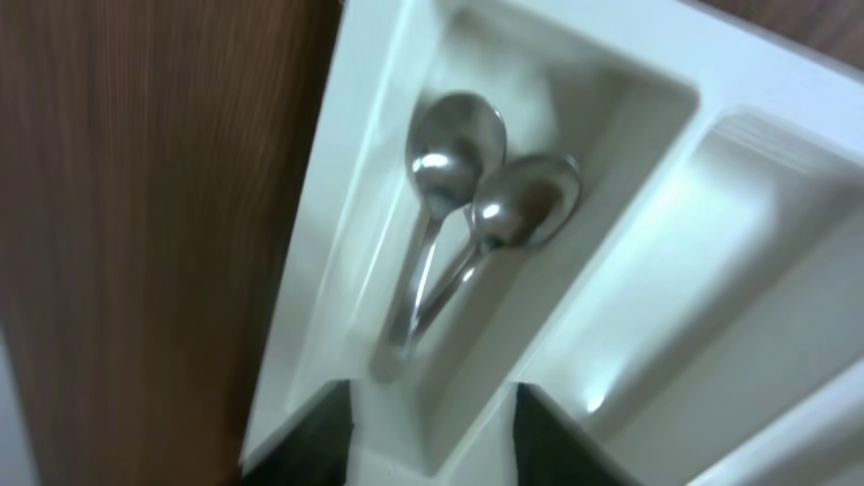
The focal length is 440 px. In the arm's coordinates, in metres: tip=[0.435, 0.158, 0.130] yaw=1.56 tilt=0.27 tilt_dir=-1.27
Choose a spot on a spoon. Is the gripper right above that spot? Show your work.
Spoon: pixel (527, 197)
Spot straight below the gripper: (498, 192)
Gap right in the image: about 0.012 m
Gap up in the image: about 0.000 m
Image right, in the arm's axes = (cos(yaw), sin(yaw)) = (cos(1.56), sin(1.56)) = (0.011, 1.000)
Image up, in the arm's axes = (-sin(yaw), cos(yaw)) = (-1.000, 0.011)
Move = gap right * image right + gap up * image up = 0.012 * (0.011, 1.000) + 0.000 * (-1.000, 0.011) = (0.000, 0.012) m
New position = tip + move = (0.435, 0.158) + (0.000, 0.012) = (0.435, 0.170) m
Length of the move = sqrt(0.000^2 + 0.012^2) = 0.012 m
Lined up (within 0.02 m)? 0.012 < 0.02, so yes
